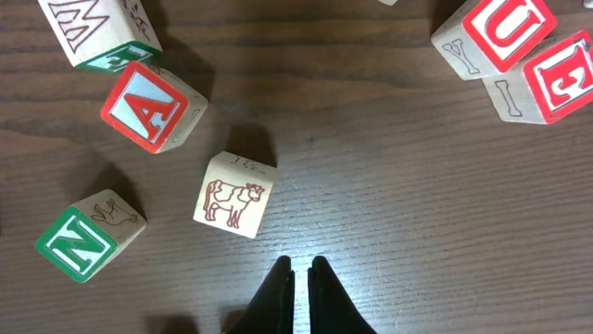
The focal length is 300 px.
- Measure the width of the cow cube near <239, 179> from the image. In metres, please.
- Looks like 0.030 metres.
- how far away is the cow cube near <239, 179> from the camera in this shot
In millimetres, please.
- I'd say 134 millimetres.
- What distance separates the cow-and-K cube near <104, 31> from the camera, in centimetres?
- I'd estimate 12.1 centimetres.
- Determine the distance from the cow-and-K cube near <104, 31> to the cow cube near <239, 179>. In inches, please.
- Somewhere around 3.2 inches.
